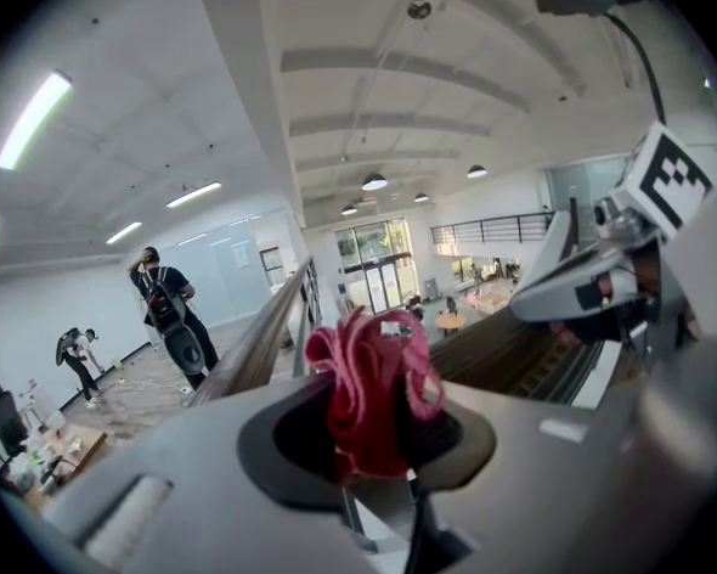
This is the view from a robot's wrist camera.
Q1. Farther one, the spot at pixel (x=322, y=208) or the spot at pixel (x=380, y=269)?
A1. the spot at pixel (x=380, y=269)

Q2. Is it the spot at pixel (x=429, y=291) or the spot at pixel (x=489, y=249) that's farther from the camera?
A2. the spot at pixel (x=429, y=291)

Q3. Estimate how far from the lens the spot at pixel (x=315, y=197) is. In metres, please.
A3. 6.54 m

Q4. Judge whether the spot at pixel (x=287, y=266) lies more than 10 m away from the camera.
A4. nope

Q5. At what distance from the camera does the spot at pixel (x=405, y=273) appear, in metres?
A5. 8.72 m

